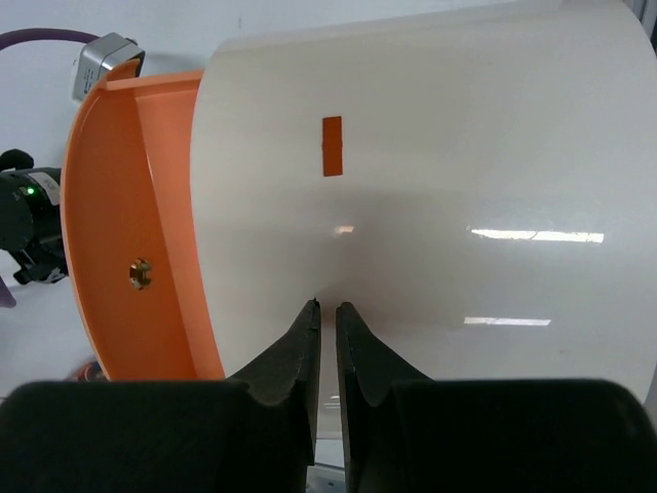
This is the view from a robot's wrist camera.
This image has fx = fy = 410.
The distance between the lens and point 211,105 is 14.3 centimetres.
The range from the camera to point 282,108 is 13.7 centimetres.
distance from point 617,240 to point 282,108 is roughly 11.6 centimetres
When point 7,341 and point 539,435 are compared by camera distance, the farther is point 7,341.
The direct distance between point 539,435 and point 7,341 works out to 68.5 centimetres.
Of point 46,151 and point 617,240, the camera is farther from point 46,151.
